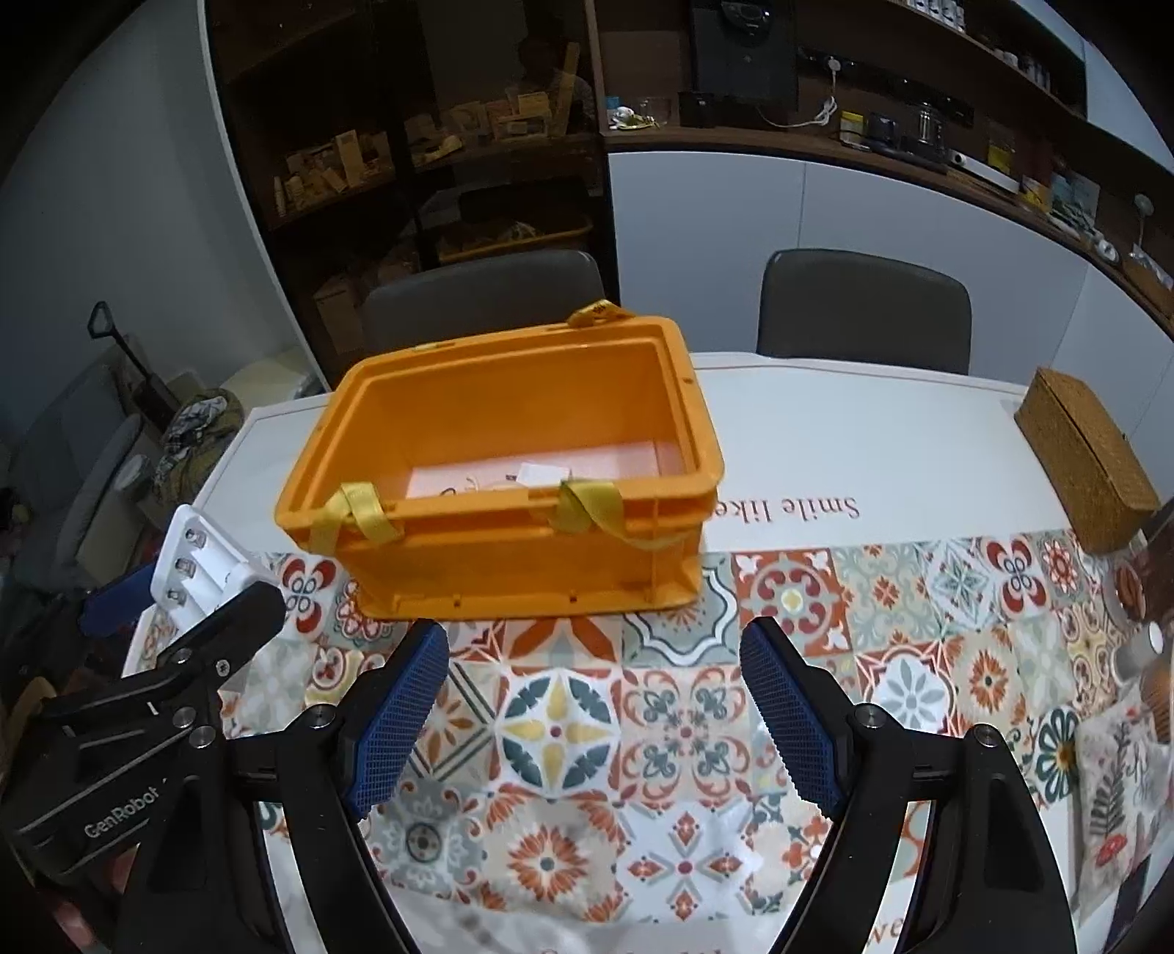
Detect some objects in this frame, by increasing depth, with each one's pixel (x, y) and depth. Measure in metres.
- orange plastic crate: [439, 431]; 0.421 m
- gray chair: [837, 304]; 0.509 m
- gray chair: [514, 290]; 0.586 m

